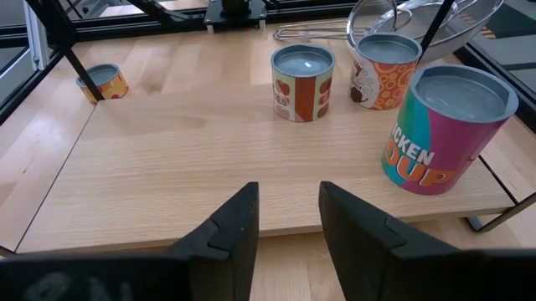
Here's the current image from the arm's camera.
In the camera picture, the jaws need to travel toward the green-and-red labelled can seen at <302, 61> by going up.
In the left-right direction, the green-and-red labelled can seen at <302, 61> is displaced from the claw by 1.0 inches right.
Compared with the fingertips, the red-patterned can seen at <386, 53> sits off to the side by 4.5 inches right.
